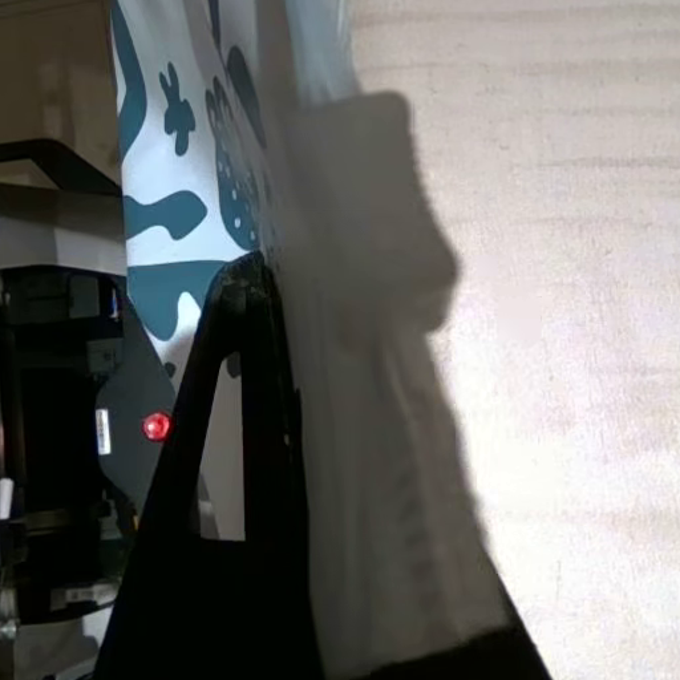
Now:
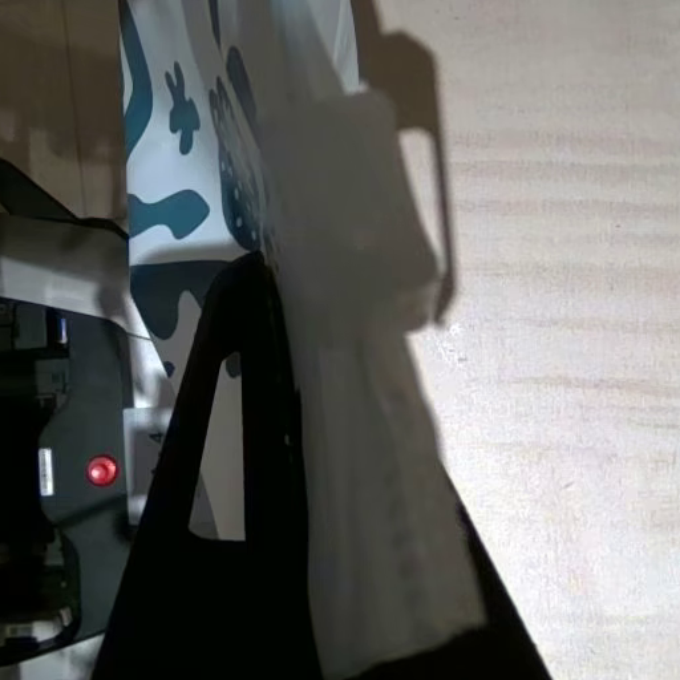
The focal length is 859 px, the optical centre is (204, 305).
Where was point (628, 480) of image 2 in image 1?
[663, 245]
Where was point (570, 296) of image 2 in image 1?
[599, 88]
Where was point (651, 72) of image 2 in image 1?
out of view
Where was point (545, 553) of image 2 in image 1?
[590, 314]
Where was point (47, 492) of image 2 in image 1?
[104, 450]
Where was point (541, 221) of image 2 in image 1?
[569, 25]
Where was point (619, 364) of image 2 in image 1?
[648, 145]
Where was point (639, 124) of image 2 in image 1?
out of view
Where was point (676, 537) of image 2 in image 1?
out of view
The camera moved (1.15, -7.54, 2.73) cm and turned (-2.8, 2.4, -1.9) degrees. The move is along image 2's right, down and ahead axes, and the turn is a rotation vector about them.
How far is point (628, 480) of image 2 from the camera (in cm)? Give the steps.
Match in image 1: (663, 245)
Lens distortion: small
Without the rotation = (663, 245) rotated by (2.8, -2.4, 1.9) degrees = (622, 219)
Shift in y = 219 - 480 = -261 px
Pixels from centre = 219 - 305 = -86 px
Depth = (focal length * move down - pixels from centre * move ahead) / shift = (859 * (-7.54) - (-86) * 2.73) / (-261) = (-6476.86 - (-234.78)) / (-261) = -6242.08 / (-261) = 23.9 cm
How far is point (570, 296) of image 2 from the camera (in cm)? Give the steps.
Match in image 1: (599, 88)
Lens distortion: small
Without the rotation = (599, 88) rotated by (2.8, -2.4, 1.9) degrees = (569, 60)
Shift in y = 60 - 296 = -236 px
Pixels from centre = 60 - 305 = -245 px
Depth = (focal length * move down - pixels from centre * move ahead) / shift = (859 * (-7.54) - (-245) * 2.73) / (-236) = (-6476.86 - (-668.85)) / (-236) = -5808.01 / (-236) = 24.6 cm
